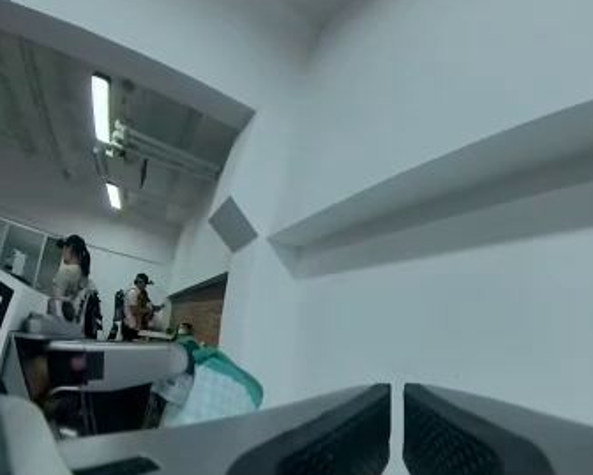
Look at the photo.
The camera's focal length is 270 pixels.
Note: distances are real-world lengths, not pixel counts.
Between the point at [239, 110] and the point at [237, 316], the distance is 41 in.
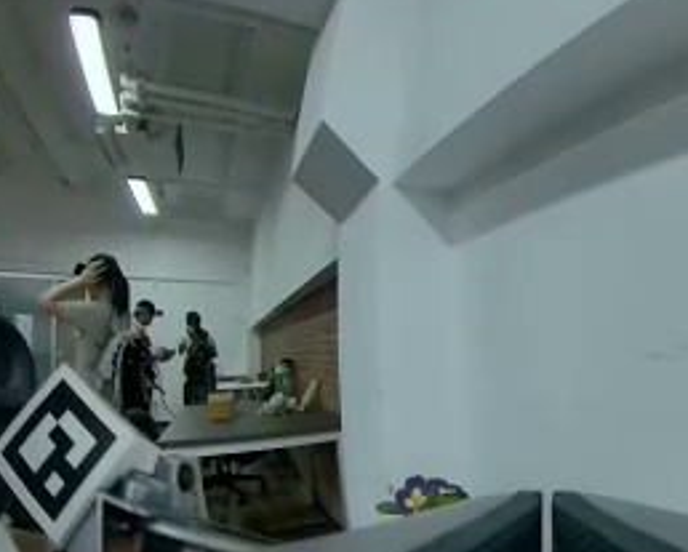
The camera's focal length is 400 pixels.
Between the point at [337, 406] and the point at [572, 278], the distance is 77 in.
